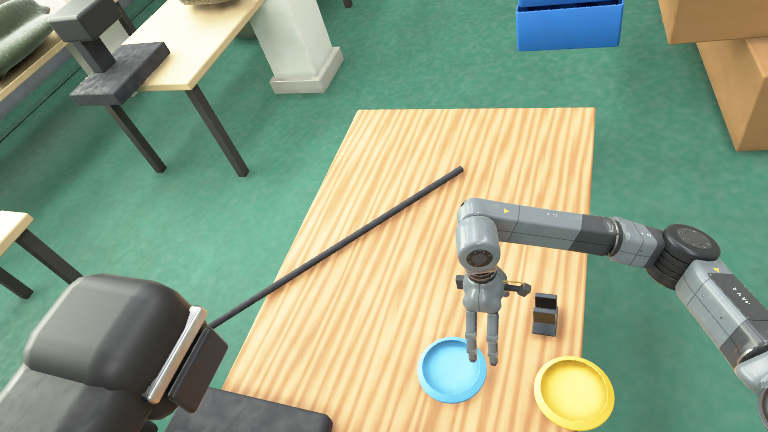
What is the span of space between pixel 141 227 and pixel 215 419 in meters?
2.276

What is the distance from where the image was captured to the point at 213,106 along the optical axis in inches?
158.25

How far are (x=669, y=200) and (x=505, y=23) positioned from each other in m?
2.000

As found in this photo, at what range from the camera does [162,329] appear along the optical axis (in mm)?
845

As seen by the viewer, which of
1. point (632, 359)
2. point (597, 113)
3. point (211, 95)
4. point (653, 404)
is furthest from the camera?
point (211, 95)

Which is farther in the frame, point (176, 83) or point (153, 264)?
point (153, 264)

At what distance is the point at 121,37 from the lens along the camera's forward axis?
4330mm

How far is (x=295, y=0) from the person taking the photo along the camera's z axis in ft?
11.067

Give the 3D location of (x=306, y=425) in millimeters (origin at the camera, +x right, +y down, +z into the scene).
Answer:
(-191, 517, 1243)

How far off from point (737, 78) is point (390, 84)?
206.6 cm

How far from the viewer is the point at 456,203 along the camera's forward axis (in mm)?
1683

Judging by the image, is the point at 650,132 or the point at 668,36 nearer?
the point at 668,36

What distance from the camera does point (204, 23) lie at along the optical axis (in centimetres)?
319.7

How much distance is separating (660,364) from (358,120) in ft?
5.041

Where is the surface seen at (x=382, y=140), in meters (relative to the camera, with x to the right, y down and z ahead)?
(-0.006, -0.299, 1.993)

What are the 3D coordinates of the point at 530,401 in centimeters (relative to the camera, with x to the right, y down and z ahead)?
(35.3, 44.7, 121.2)

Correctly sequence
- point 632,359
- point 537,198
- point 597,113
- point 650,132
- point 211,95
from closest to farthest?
point 537,198
point 632,359
point 650,132
point 597,113
point 211,95

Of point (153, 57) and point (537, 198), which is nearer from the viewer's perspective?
point (537, 198)

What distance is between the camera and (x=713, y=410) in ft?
5.901

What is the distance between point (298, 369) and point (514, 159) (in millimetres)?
996

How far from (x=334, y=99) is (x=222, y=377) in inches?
83.13

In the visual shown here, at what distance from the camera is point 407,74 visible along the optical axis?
366.1cm

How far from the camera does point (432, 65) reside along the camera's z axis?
3661mm
